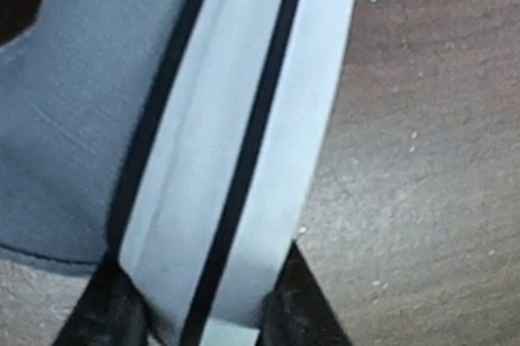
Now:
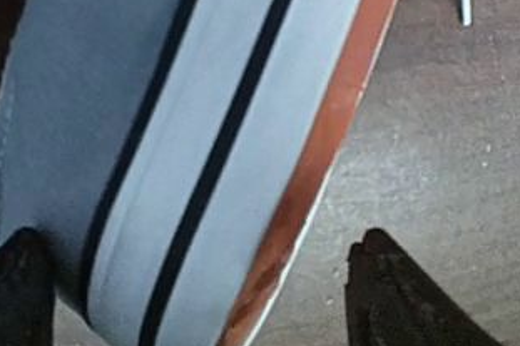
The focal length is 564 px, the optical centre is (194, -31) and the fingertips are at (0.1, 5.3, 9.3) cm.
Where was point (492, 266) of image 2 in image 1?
[435, 243]
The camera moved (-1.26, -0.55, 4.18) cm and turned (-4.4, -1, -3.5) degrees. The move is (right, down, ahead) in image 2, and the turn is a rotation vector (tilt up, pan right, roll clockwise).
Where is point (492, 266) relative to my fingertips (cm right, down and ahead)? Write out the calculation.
Match in image 1: (435, 243)
Lens distortion: too large to triangulate
Estimated depth ≈ 17.3 cm
Right of the camera ≈ 11.3 cm
Down from the camera ≈ 11.3 cm
From the fingertips = (right, down, depth) − fingertips = (11.3, 11.3, 17.3) − (0.1, 5.3, 9.3) = (11.2, 6.0, 8.0) cm
Would the fingertips close on that exact spot? no
